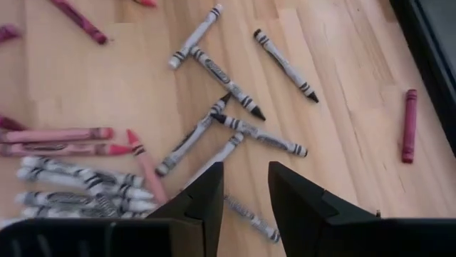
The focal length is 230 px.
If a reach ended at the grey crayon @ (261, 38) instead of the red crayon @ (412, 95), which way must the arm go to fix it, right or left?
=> Right.
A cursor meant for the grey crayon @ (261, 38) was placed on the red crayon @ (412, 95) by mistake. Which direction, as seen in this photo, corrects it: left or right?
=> Left.
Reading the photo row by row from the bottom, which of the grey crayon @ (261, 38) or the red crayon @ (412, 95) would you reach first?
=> The red crayon.
